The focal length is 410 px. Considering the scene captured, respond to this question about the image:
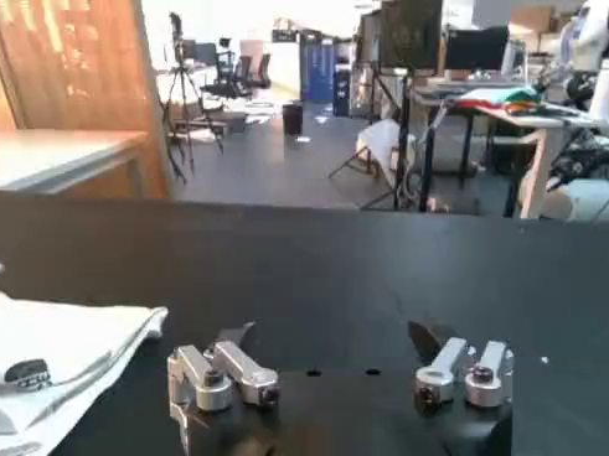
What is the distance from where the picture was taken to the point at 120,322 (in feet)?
1.187

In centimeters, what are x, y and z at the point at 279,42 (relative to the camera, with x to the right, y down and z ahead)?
(-40.7, -308.5, 677.4)

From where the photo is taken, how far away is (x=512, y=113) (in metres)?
1.491

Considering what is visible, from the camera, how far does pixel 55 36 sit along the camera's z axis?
1399mm

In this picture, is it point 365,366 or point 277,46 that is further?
point 277,46

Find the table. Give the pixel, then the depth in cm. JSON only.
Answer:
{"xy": [412, 265], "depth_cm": 47.7}

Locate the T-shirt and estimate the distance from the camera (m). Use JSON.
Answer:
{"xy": [14, 353], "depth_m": 0.328}

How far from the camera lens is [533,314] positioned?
0.388 m

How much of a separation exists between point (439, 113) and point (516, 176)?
634 mm

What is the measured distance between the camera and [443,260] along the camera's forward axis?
0.489 metres

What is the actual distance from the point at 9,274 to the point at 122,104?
3.922 feet

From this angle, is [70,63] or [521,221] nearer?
[521,221]

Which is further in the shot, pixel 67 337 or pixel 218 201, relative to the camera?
pixel 218 201

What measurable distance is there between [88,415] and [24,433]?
3.9 centimetres

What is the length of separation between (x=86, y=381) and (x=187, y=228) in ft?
1.023

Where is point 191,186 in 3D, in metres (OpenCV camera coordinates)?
(-0.972, -0.357, 3.528)

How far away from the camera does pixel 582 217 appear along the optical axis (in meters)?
2.553

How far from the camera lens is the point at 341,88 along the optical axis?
6966mm

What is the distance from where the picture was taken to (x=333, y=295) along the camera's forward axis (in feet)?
1.395
